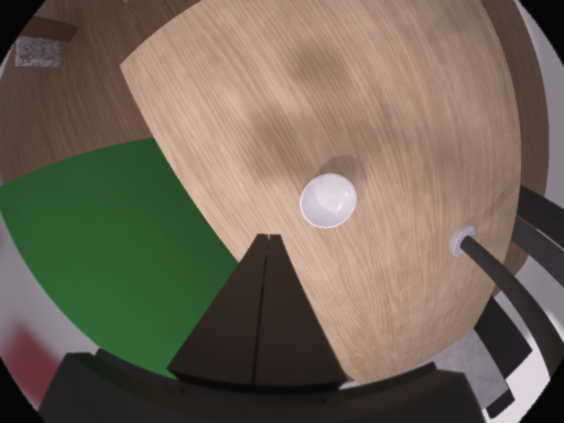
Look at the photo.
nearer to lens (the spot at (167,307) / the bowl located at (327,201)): The bowl located at (327,201)
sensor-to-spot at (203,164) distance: 27.5 centimetres
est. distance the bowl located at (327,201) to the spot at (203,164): 19.9 centimetres
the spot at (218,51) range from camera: 20.5 centimetres
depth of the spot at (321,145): 27.0 centimetres
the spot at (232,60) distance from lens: 21.3 centimetres
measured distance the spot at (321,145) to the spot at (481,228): 53.6 centimetres
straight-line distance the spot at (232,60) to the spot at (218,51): 2.8 centimetres
